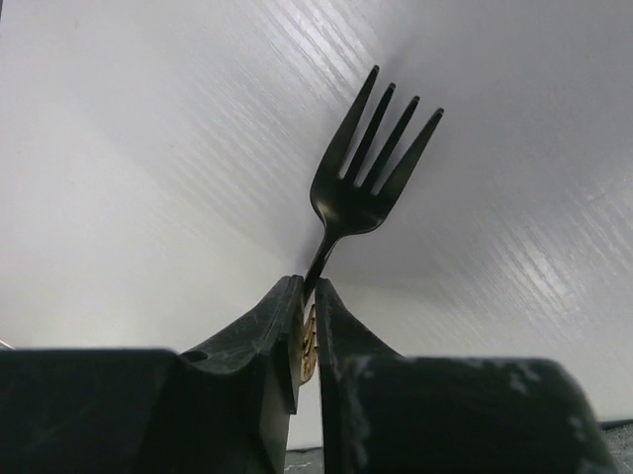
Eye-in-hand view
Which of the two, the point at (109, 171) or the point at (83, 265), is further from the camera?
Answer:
The point at (83, 265)
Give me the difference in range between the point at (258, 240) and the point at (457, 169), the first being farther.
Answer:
1.8 in
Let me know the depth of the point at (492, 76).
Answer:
3.6 in
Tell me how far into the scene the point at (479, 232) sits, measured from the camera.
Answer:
4.8 in
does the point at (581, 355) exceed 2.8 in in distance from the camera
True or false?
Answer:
True
